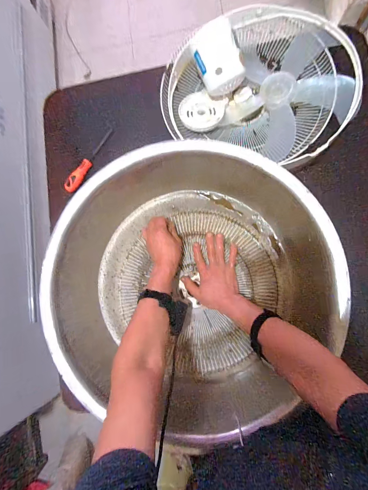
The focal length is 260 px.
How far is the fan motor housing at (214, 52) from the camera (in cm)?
66.8
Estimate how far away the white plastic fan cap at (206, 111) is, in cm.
72.2
